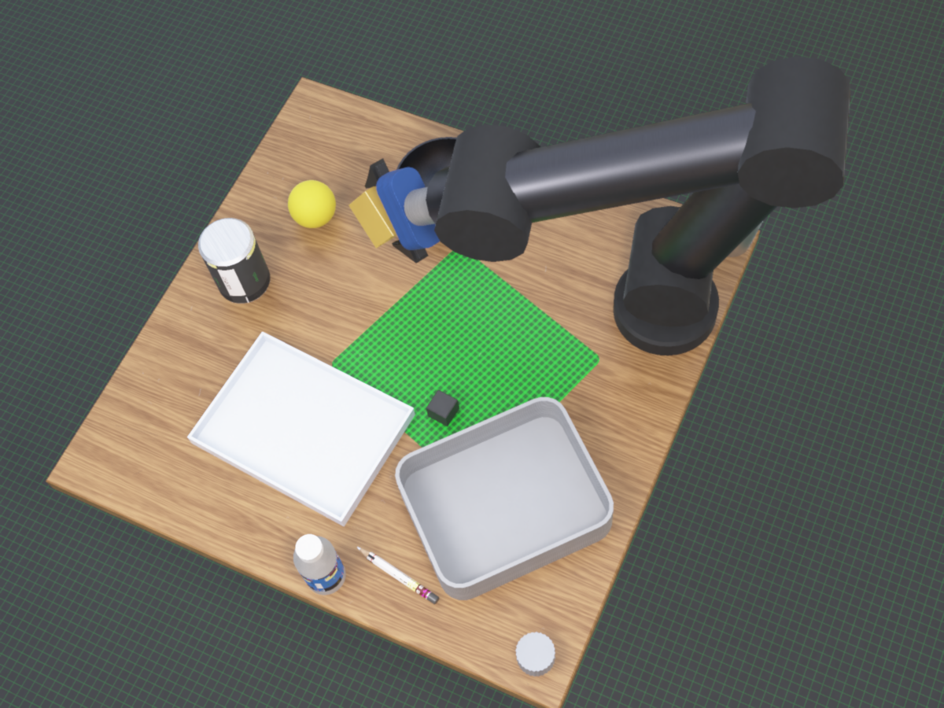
<question>Please report the distance between the lens and the block @ <373, 217>. Report lengths in centimetres.</question>
<answer>157 centimetres or so.</answer>
<question>What distance is the bottle @ <318, 564> from the camera at? Report lengths in centimetres.</question>
<answer>About 144 centimetres from the camera.</answer>
<question>Find the distance between the can @ <234, 260> and the camera. Report lengths in centimetres.</question>
<answer>Depth: 162 centimetres.</answer>
